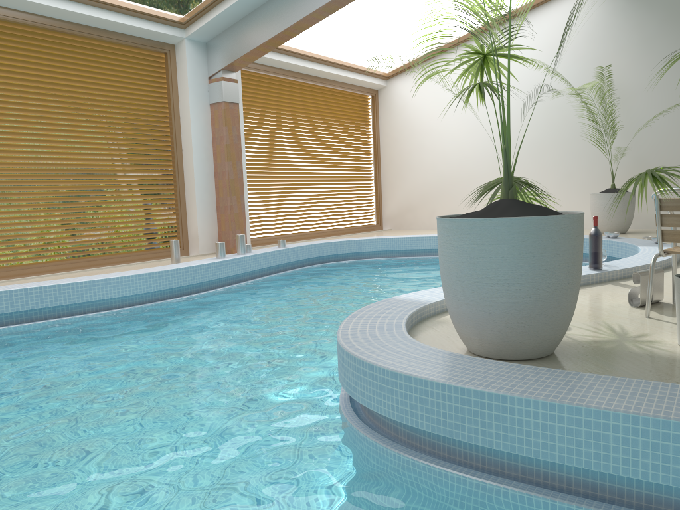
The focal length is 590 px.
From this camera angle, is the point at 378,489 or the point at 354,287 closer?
the point at 378,489

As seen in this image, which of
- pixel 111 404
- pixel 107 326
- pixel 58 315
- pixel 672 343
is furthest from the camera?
pixel 58 315

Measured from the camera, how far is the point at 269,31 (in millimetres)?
7782

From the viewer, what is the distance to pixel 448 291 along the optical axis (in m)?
2.70

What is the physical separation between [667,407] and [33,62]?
7479mm

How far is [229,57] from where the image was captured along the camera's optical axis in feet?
27.1

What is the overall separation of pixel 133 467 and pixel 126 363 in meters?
1.64

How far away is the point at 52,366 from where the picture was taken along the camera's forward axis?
3.83m

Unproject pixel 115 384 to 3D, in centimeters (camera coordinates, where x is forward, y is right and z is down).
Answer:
(338, -129, 75)

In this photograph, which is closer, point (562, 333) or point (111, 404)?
point (562, 333)

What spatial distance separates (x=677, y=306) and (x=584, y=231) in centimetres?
775

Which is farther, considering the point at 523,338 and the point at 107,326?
the point at 107,326

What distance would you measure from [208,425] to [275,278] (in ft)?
16.3

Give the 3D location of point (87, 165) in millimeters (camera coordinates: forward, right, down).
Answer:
(7579, -3252, -1158)

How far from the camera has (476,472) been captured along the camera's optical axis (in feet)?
6.97

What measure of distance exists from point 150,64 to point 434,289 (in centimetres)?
613

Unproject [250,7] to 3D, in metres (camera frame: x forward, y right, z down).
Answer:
(7.82, -1.19, -3.28)

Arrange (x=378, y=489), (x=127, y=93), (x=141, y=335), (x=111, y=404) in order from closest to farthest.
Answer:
(x=378, y=489) < (x=111, y=404) < (x=141, y=335) < (x=127, y=93)

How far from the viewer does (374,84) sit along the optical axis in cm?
1217

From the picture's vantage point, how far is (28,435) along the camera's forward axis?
2.68m

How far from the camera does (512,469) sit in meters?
2.10

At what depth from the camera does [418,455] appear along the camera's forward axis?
228 centimetres

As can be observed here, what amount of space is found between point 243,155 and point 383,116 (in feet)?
14.6
